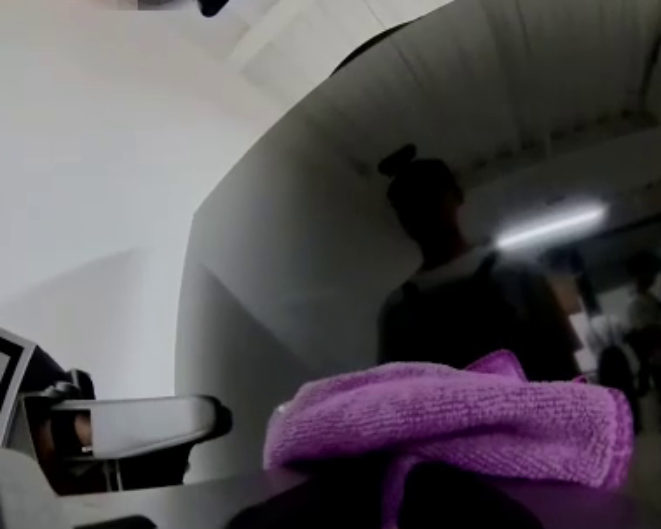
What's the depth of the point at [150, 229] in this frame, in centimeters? 73.8
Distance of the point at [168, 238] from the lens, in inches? 30.3
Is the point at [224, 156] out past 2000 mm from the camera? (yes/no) No
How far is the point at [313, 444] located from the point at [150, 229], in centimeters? 85.1
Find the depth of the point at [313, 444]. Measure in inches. 3.3
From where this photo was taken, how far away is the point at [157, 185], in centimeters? 80.2
